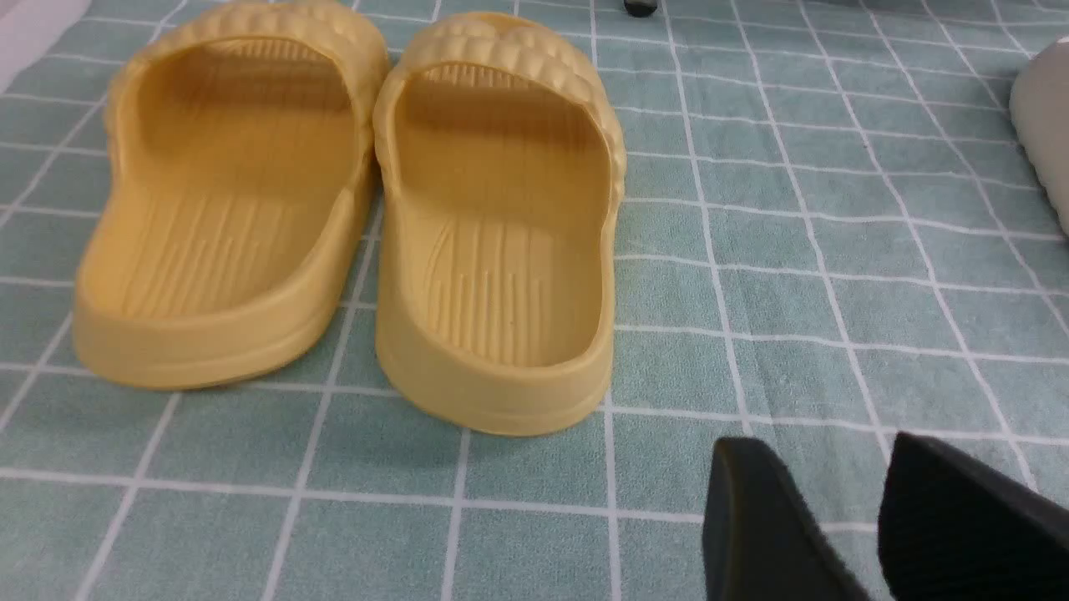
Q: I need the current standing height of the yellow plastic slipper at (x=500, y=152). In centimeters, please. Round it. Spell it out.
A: Seven centimetres.
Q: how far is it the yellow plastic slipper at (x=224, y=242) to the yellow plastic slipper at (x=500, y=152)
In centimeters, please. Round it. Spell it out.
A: Twelve centimetres.
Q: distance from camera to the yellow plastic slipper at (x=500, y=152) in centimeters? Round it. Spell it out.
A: Thirty-three centimetres.
